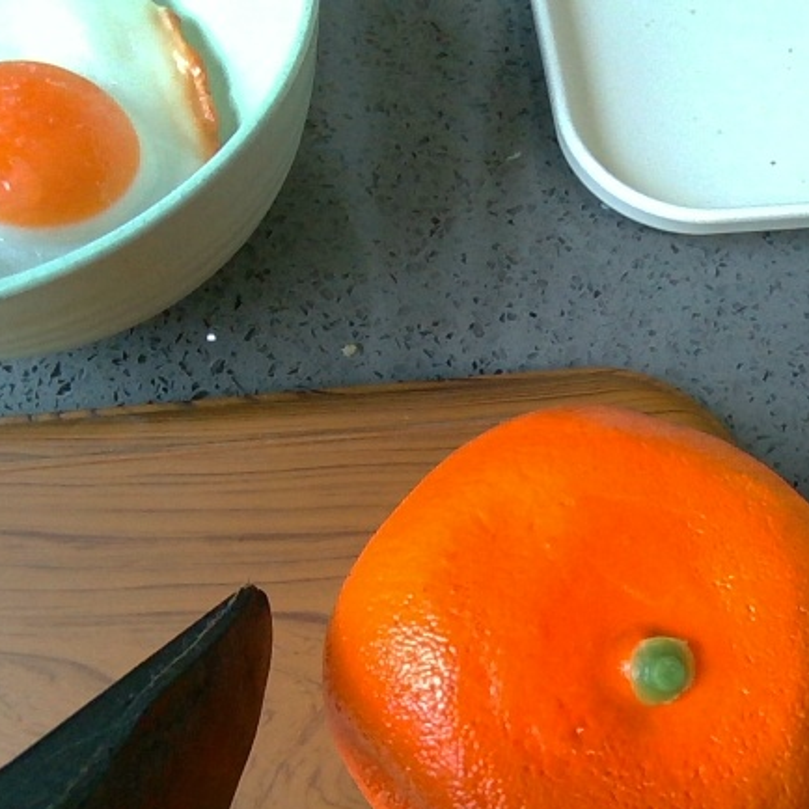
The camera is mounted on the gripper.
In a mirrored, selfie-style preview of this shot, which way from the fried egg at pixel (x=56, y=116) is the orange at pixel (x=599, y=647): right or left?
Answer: Left
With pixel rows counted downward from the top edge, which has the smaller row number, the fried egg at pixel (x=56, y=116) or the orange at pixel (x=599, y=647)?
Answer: The fried egg
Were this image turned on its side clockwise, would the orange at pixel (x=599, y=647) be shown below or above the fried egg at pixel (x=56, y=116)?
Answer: Below
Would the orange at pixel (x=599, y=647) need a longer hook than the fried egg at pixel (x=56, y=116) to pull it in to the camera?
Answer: No
